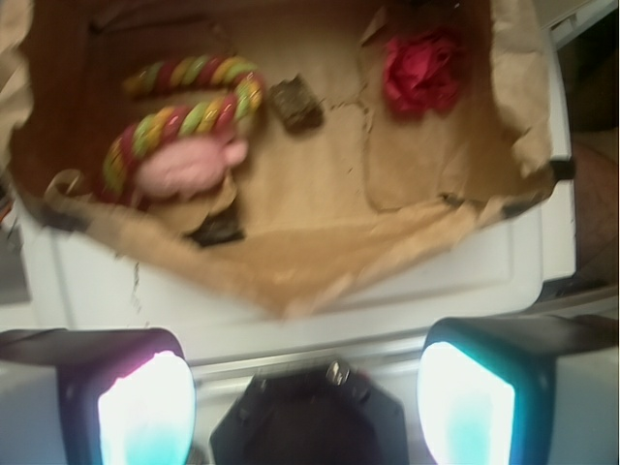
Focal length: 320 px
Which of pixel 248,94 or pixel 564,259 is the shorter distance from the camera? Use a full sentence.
Weighing pixel 248,94 against pixel 564,259 for camera distance, the nearer is pixel 248,94.
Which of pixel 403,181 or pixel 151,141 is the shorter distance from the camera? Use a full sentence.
Weighing pixel 403,181 against pixel 151,141 for camera distance, the nearer is pixel 151,141.
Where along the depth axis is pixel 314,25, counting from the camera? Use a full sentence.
The distance between the lens and pixel 314,25 is 243 mm.
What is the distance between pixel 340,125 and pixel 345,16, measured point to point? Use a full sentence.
The direct distance between pixel 340,125 and pixel 345,16 works out to 85 mm.
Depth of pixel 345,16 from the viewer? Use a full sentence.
The distance from the camera to pixel 345,16 is 242 mm.
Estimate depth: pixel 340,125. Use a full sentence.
Measured from the camera, pixel 340,125 is 251 mm away.
